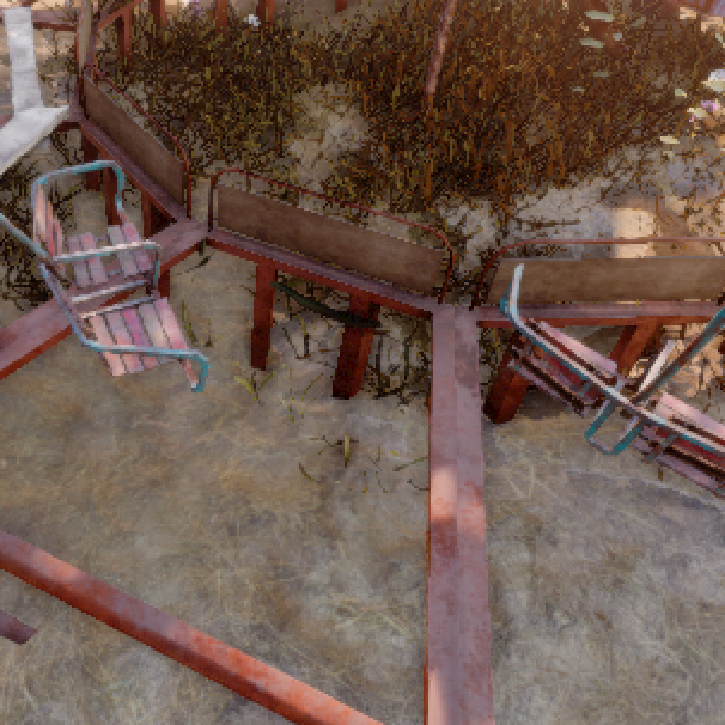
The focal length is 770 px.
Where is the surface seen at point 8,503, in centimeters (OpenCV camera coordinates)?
(-225, 89, 455)

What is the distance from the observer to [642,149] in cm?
779

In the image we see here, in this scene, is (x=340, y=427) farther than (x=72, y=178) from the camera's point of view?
No

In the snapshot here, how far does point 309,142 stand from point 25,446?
4.06m

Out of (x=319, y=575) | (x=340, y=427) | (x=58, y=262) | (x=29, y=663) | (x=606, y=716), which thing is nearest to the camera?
(x=58, y=262)

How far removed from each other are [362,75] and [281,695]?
650 centimetres

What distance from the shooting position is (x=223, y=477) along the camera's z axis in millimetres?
4923

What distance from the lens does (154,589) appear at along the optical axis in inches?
169

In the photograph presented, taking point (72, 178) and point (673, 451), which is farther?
point (72, 178)

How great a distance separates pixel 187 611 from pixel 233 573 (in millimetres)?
349

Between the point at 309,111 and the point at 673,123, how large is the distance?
147 inches

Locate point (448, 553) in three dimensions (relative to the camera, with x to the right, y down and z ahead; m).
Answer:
(0.36, 0.87, 3.68)

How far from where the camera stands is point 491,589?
4.52m

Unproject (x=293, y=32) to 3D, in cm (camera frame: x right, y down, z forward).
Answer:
(-93, -420, 956)

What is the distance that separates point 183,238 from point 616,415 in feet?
10.4

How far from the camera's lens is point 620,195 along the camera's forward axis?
7.36 meters

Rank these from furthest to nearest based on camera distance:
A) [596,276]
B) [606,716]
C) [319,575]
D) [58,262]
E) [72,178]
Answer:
1. [72,178]
2. [596,276]
3. [319,575]
4. [606,716]
5. [58,262]

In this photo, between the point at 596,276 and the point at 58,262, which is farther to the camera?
the point at 596,276

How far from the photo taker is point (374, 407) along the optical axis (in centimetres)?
555

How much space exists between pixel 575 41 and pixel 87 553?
8093 mm

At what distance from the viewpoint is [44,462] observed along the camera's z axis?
4.99 m

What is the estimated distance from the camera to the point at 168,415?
18.1 ft

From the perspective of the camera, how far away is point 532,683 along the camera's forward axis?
4264mm
